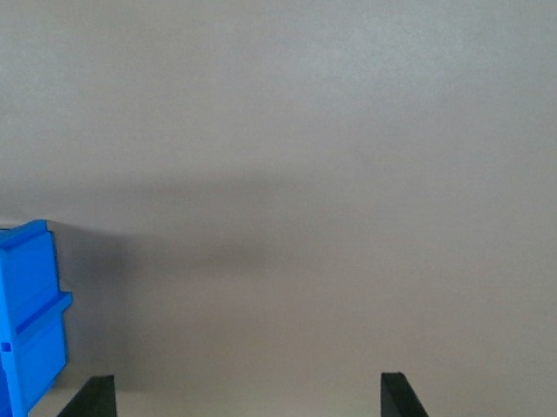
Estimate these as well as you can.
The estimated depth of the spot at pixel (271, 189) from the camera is 63 centimeters.
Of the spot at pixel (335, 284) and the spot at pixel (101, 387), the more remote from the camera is the spot at pixel (335, 284).
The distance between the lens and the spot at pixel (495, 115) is 59 centimeters.
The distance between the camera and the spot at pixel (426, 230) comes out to 63 centimeters.
